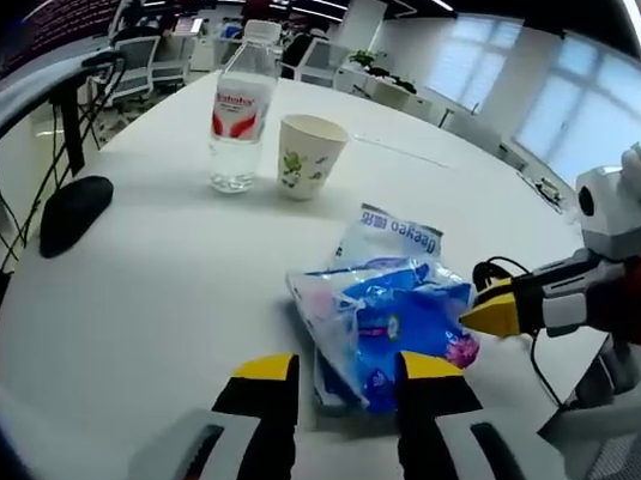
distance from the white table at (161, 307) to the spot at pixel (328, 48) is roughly 2492 mm
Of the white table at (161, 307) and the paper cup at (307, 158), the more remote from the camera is the paper cup.
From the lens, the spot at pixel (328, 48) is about 1850 mm away.
